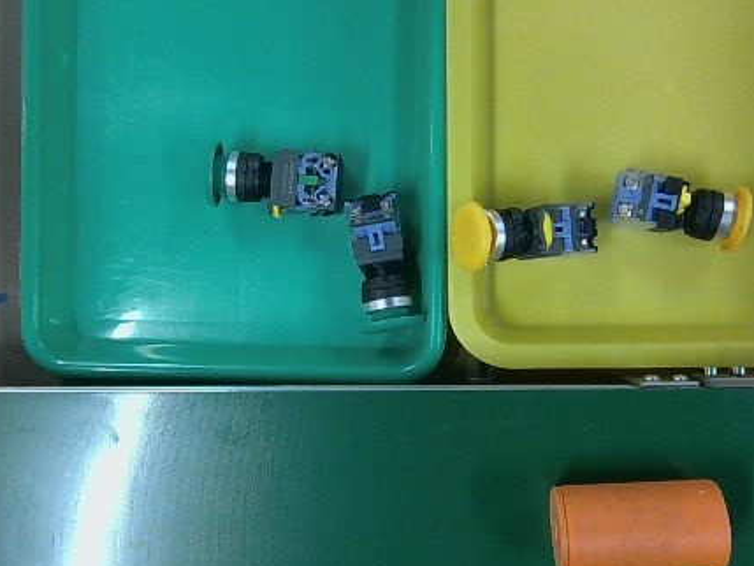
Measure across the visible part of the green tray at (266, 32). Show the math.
Actual size ≈ 24.8 cm
Edge pixels: (23, 147), (443, 147)
Apparent size = 443 - 23 = 420 px
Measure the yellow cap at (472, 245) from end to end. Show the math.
Actual size ≈ 3.7 cm
Edge pixels: (472, 201), (472, 269)
Apparent size = 269 - 201 = 68 px
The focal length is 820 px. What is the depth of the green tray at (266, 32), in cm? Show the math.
Depth = focal length × actual size / apparent size = 820 × 24.8 / 420 = 48.4 cm
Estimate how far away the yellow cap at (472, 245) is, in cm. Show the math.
Depth = focal length × actual size / apparent size = 820 × 3.7 / 68 = 44.6 cm
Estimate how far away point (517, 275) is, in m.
0.497
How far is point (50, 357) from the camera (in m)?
0.487
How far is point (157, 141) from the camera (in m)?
0.501
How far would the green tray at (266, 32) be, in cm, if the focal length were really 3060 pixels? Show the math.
Depth = focal length × actual size / apparent size = 3060 × 24.8 / 420 = 180.7 cm
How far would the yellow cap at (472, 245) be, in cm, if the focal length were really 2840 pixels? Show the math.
Depth = focal length × actual size / apparent size = 2840 × 3.7 / 68 = 154.5 cm
